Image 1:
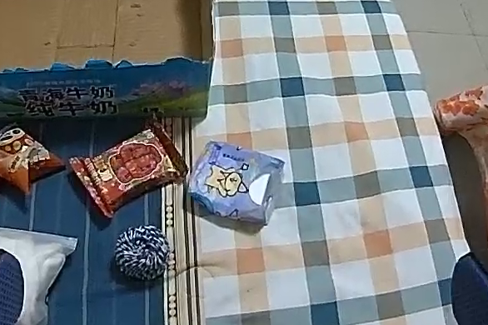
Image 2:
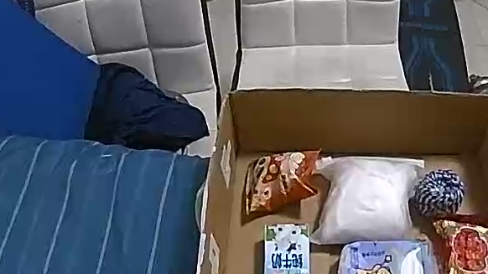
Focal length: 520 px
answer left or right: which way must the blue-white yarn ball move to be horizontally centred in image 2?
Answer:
left
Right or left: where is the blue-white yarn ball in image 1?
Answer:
left
